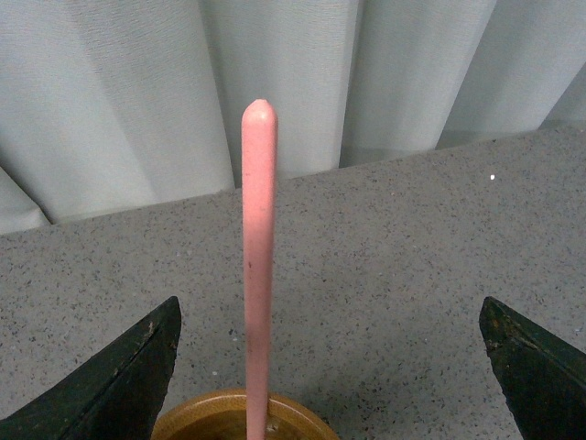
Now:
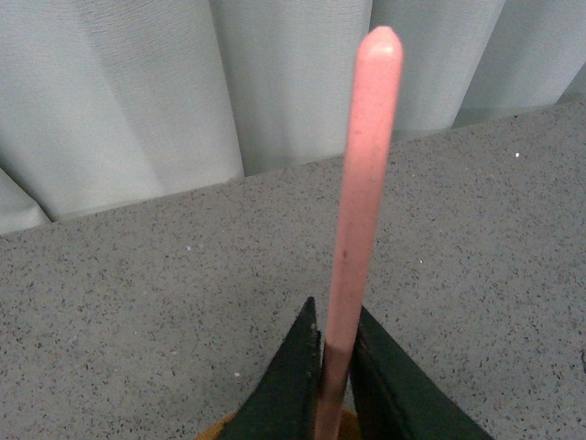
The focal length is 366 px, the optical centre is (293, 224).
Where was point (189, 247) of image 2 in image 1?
[177, 253]
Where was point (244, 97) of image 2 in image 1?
[236, 115]
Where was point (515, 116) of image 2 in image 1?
[494, 141]
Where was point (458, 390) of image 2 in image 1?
[418, 395]
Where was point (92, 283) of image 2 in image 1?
[86, 283]
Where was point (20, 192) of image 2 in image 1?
[23, 195]
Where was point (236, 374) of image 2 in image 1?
[214, 373]
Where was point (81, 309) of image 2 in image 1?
[73, 307]
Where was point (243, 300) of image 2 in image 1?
[225, 304]
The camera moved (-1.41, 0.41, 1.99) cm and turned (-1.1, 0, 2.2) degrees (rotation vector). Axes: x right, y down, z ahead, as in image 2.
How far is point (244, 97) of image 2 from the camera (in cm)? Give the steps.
Same point in image 1: (236, 115)
Lens distortion: small
Without the rotation = (236, 115) rotated by (1.1, 0, -2.2) degrees = (231, 110)
Disparity in x = 231 - 244 = -13 px
Pixels from centre = 231 - 293 = -62 px
Depth = (focal length * move right - pixels from centre * move ahead) / disparity = (366 * (-1.41) - (-62) * 1.99) / (-13) = (-516.06 - (-123.38)) / (-13) = -392.68 / (-13) = 30.2 cm
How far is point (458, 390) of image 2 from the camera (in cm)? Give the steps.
Same point in image 1: (418, 395)
Lens distortion: small
Without the rotation = (418, 395) rotated by (1.1, 0, -2.2) degrees = (423, 382)
Disparity in x = 423 - 458 = -35 px
Pixels from centre = 423 - 293 = 130 px
Depth = (focal length * move right - pixels from centre * move ahead) / disparity = (366 * (-1.41) - 130 * 1.99) / (-35) = (-516.06 - 258.7) / (-35) = -774.76 / (-35) = 22.1 cm
